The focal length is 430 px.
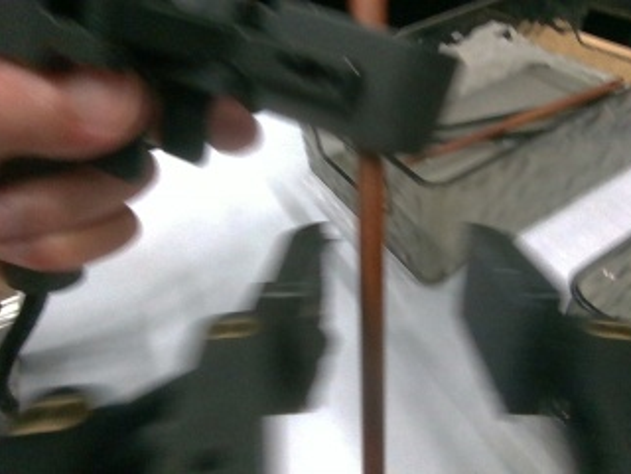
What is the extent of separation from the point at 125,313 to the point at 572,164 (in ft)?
0.92

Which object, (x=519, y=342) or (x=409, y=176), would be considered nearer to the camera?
(x=519, y=342)

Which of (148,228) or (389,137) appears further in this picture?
(148,228)

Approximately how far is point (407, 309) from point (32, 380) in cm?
21.1

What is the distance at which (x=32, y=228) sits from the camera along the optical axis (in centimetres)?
13.7

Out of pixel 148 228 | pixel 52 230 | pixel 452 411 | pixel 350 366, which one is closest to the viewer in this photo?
pixel 52 230

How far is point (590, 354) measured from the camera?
0.06 meters

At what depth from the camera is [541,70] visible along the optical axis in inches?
15.20

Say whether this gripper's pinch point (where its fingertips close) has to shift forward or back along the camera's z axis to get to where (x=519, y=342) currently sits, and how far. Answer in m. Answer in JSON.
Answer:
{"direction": "back", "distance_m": 0.037}

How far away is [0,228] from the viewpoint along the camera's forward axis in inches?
5.23

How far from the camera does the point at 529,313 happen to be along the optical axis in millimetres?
72

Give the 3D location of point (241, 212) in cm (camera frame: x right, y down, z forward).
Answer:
(-5.3, -1.8, 31.7)

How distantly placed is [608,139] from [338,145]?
0.529 feet

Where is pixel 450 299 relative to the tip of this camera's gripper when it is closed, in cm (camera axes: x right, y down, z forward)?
(5.7, 2.8, 12.3)

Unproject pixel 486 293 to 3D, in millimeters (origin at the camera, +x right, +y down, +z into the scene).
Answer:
(36, 12, 87)

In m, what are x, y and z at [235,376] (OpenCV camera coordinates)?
(-0.012, 0.021, 0.065)

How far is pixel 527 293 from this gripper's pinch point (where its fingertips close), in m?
0.04

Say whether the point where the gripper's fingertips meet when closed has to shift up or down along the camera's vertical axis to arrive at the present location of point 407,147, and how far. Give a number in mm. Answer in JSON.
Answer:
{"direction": "up", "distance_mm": 26}

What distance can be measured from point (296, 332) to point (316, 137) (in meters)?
0.23

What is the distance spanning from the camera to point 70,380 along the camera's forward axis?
245 millimetres

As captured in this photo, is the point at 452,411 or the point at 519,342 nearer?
the point at 519,342

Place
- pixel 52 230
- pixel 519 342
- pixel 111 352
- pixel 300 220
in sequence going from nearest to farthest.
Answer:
1. pixel 519 342
2. pixel 52 230
3. pixel 111 352
4. pixel 300 220

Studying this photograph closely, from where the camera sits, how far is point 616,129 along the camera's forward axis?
235mm

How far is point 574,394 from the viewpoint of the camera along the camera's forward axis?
0.06 metres

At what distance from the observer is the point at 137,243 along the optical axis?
314mm

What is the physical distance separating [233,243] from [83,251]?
0.487 ft

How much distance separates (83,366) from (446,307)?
205 mm
